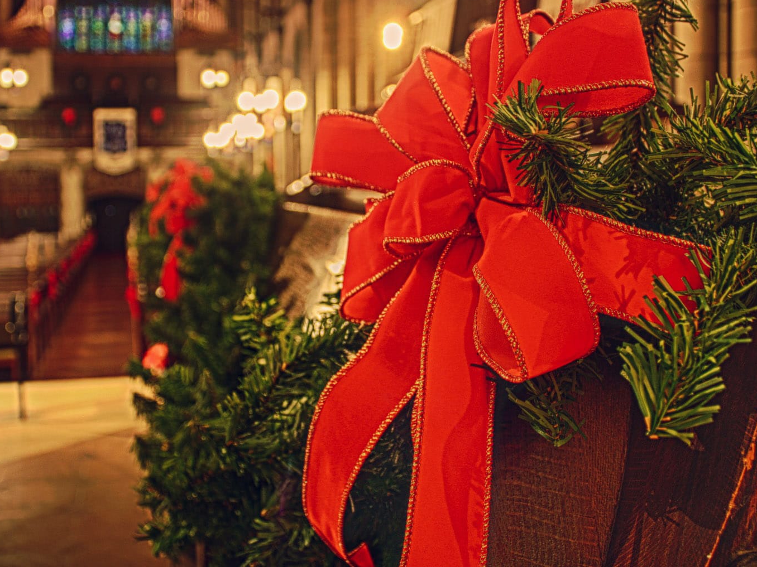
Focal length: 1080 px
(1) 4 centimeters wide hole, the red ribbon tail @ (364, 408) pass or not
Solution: No.
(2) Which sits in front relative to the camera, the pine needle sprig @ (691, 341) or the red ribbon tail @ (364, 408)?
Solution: pine needle sprig
